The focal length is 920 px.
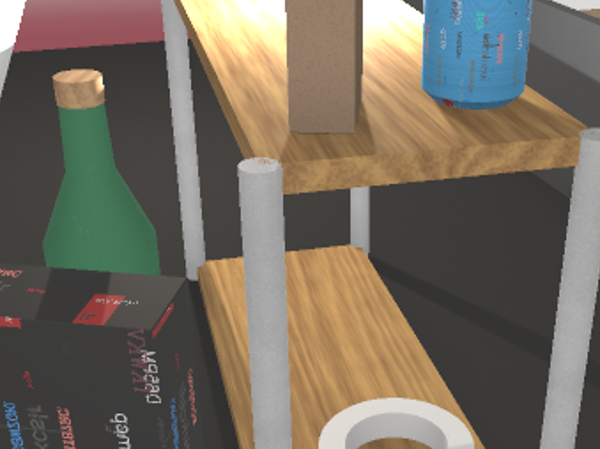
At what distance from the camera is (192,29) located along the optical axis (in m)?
0.71

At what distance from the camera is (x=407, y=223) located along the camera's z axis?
43.39 inches

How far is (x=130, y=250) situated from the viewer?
0.63 meters

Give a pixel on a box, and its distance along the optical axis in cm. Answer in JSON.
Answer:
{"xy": [59, 425], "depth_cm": 54.2}

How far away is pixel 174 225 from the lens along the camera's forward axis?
1.11 metres

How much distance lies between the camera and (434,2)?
19.68 inches

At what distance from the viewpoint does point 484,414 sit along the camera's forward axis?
756 mm

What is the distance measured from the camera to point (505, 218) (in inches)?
43.70
